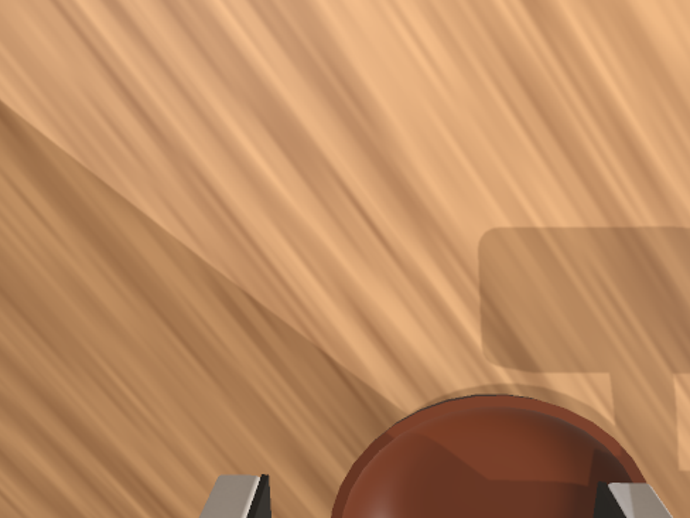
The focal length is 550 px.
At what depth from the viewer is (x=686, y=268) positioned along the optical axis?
143 millimetres

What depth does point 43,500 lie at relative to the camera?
177 mm

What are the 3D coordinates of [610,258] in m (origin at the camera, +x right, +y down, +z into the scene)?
(0.072, 0.000, 0.144)

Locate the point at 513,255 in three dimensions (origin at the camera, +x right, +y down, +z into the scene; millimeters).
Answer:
(46, -1, 146)

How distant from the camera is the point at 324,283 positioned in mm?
153

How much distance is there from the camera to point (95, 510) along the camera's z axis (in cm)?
17.6

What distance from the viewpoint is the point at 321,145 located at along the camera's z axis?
0.473ft

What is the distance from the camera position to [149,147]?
0.487ft

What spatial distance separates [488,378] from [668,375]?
0.051m

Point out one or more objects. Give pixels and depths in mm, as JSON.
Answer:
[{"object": "bowl", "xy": [477, 508], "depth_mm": 160}]

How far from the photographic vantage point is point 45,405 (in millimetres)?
169

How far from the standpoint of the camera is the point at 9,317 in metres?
0.163
